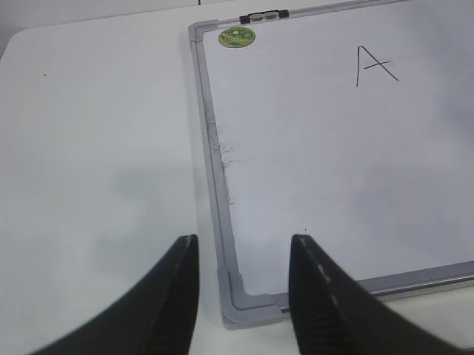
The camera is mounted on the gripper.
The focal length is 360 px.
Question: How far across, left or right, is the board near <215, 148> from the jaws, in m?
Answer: Just about 0.029m to the left.

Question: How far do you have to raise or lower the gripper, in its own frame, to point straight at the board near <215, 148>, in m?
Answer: It's 0.056m down.

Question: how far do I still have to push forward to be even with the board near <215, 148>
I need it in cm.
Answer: 30.0cm forward.

